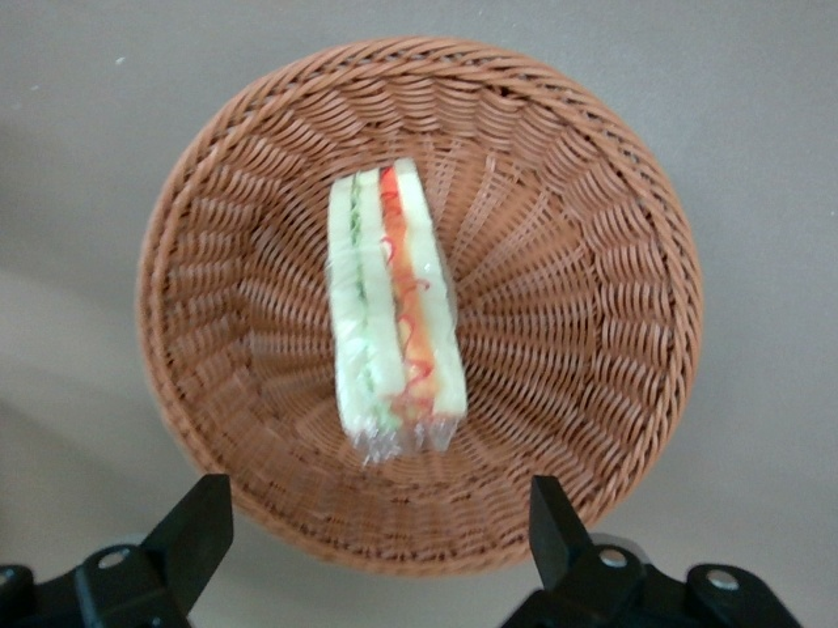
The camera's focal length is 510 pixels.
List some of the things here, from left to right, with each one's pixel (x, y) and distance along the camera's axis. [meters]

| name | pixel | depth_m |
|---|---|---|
| wrapped sandwich | [400, 376] | 0.197 |
| brown wicker basket | [572, 255] | 0.288 |

